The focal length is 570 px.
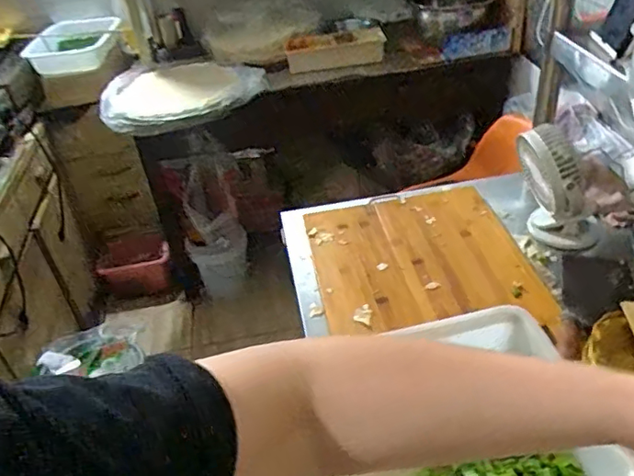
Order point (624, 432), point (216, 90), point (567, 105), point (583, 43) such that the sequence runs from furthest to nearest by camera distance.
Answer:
1. point (216, 90)
2. point (567, 105)
3. point (583, 43)
4. point (624, 432)

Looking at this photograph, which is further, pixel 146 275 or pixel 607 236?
pixel 146 275

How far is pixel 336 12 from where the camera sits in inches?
83.28

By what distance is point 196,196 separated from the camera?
196.3cm

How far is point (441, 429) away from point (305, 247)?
2.266 feet

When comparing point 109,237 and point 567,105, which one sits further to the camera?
point 109,237

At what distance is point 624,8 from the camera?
0.87 metres

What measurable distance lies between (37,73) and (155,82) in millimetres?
410

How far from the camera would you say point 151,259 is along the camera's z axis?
6.956 feet

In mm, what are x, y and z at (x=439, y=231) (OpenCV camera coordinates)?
(217, -12, 1005)

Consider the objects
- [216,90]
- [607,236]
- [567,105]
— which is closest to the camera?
[607,236]

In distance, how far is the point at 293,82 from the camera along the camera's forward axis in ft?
5.84

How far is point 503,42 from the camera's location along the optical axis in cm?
173.4

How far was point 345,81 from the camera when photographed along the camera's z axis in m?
1.78

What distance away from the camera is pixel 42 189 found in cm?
168.3

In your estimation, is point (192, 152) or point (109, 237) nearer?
point (192, 152)

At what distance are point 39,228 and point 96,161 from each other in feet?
1.10

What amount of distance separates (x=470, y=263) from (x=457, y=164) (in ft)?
3.36

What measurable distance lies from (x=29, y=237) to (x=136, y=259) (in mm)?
506

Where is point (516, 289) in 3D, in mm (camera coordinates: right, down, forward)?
(311, 81, 882)

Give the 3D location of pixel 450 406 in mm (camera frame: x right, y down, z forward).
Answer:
(75, 95, 320)

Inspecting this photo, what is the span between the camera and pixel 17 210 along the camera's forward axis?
1606mm

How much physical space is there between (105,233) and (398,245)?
1.42m
